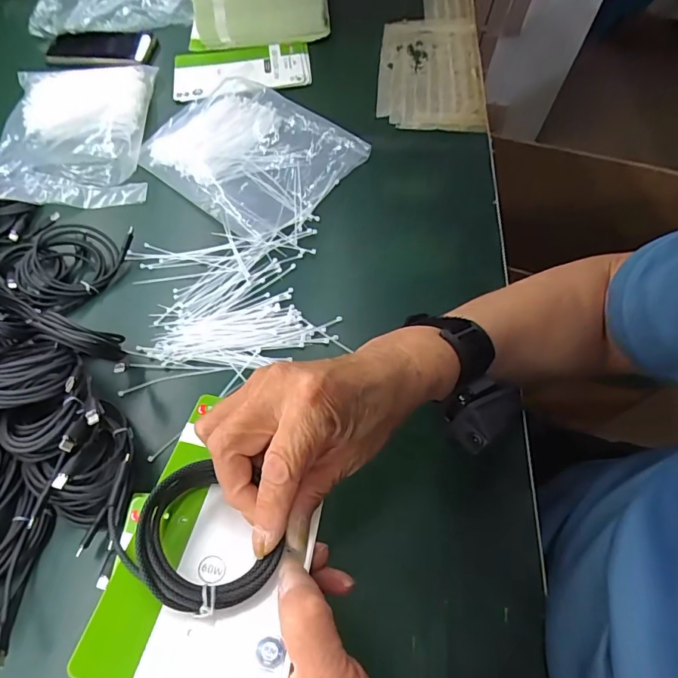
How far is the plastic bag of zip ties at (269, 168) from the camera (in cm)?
54.2
